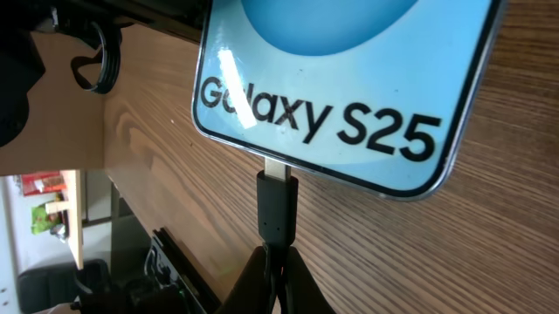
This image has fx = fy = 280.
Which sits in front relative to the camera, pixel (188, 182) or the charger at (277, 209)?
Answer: the charger at (277, 209)
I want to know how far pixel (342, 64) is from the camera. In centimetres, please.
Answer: around 6.3 cm
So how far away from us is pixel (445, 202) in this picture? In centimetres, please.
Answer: around 17.6 cm
